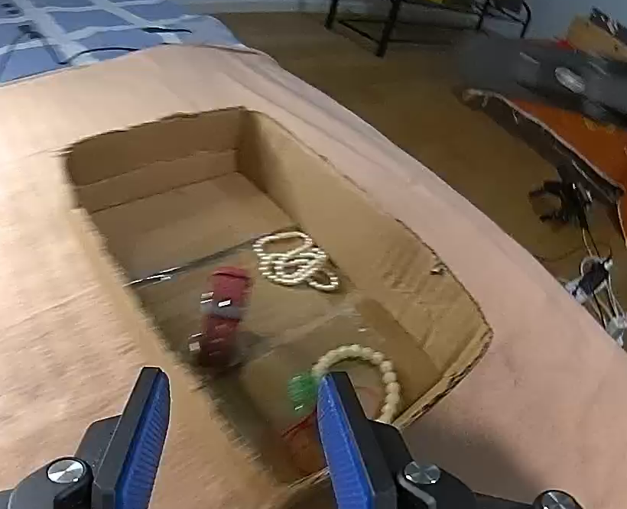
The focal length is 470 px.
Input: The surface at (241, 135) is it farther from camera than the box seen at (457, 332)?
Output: Yes.
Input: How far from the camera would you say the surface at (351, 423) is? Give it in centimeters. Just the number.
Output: 9.4
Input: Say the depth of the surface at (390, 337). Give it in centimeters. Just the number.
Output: 31.1
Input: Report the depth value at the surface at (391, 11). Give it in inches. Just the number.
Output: 65.2
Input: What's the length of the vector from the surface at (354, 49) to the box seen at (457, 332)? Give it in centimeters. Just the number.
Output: 174.3
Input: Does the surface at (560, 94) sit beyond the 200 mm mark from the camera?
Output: No.
